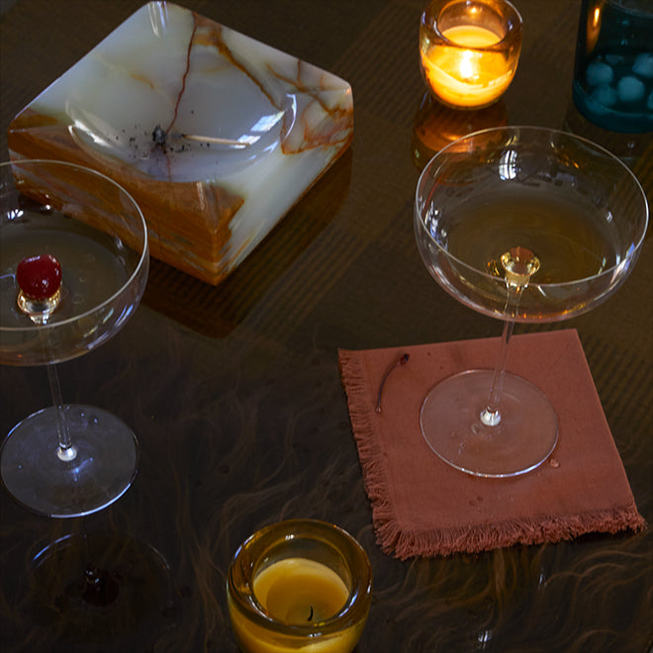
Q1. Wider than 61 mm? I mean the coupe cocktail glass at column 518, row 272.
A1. yes

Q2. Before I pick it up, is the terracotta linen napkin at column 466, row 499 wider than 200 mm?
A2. no

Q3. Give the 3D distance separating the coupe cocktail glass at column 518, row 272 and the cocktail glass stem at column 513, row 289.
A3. About 61 mm.

